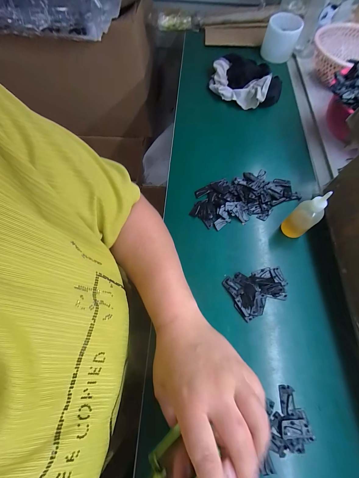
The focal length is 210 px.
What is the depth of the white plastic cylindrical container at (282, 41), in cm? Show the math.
Endpoints: (289, 12), (272, 63)
Real size ≈ 14.4 cm
Size in the image = sqrt((289 - 272)^2 + (63 - 12)^2) = 54 px
Depth = focal length * real size / size in the image = 210 * 14.4 / 54 = 56.0 cm
